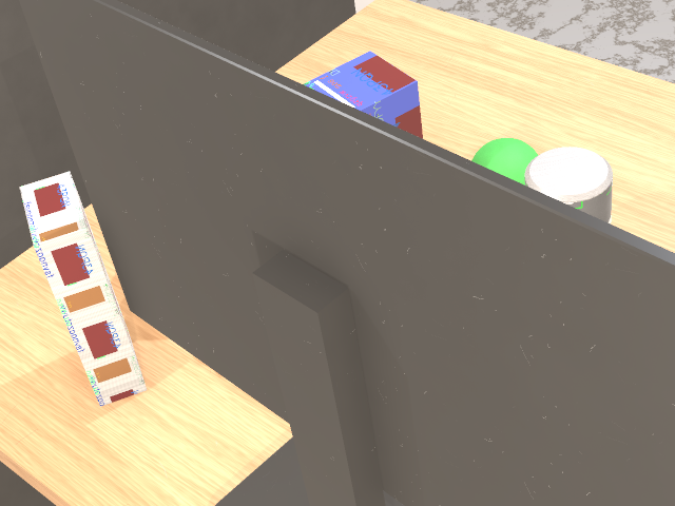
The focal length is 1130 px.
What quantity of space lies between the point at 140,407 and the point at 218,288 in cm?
23.7

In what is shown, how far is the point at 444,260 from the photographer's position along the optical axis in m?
0.561

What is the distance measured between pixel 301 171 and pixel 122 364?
1.339ft

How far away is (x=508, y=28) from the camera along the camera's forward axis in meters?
2.522

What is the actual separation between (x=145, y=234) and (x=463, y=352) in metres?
0.315

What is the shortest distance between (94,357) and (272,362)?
0.726 ft

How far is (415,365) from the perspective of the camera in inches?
25.35

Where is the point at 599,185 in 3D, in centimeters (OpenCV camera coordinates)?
(21.9, -5.7, 94.5)

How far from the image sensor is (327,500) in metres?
0.789

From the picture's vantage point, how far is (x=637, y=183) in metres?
1.108

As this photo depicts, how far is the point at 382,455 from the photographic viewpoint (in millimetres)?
747

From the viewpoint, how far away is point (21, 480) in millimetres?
1372

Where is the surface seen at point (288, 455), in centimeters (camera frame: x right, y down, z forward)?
(-3.9, 16.2, 90.3)

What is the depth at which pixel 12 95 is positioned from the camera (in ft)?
3.780

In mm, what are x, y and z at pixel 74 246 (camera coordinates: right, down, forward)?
(-202, -5, 869)

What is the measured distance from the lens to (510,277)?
0.529 metres

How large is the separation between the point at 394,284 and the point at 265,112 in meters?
0.115

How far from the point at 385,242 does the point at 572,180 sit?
1.329 ft
